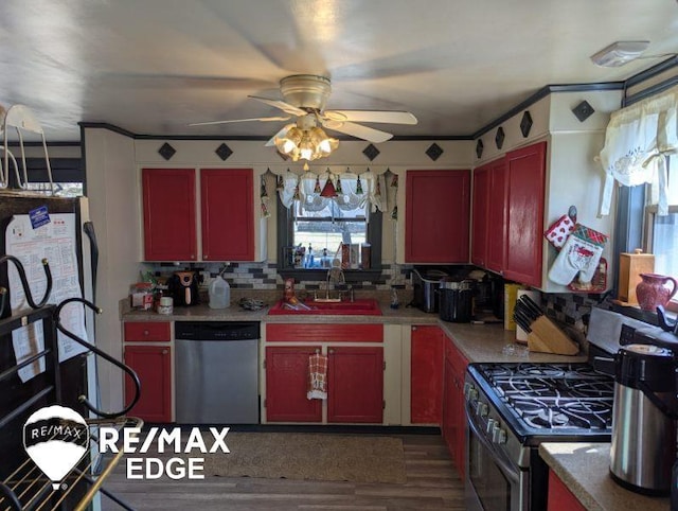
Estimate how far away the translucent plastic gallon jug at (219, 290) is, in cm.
371.5
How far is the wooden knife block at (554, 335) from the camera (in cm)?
249.8
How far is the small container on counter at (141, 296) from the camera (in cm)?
359.4
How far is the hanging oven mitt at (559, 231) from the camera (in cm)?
228.1
